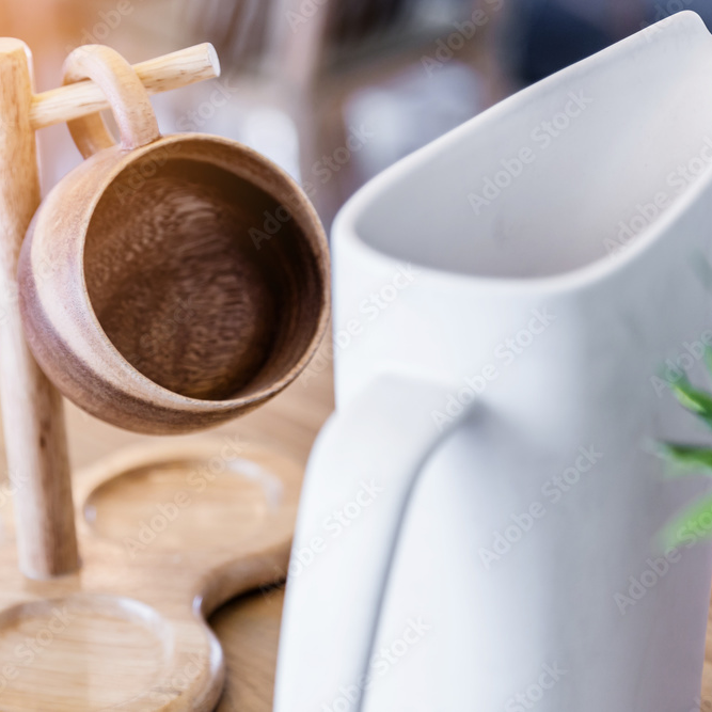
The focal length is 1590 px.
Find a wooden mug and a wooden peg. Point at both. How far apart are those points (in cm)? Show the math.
Wooden mug: at (169, 269), depth ≈ 51.4 cm
Wooden peg: at (38, 104), depth ≈ 48.3 cm
Difference in the image plane ≈ 6.2 cm
Depth difference = 51.4 - 48.3 = 3.1 cm
Straight-line distance = sqrt(difference in the image plane^2 + depth difference^2) = sqrt(6.2^2 + 3.1^2) = 6.9 cm
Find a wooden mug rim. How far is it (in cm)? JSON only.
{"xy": [90, 328], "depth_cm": 44.9}
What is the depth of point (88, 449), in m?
0.63
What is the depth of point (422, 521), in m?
0.38
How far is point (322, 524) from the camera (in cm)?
35.7
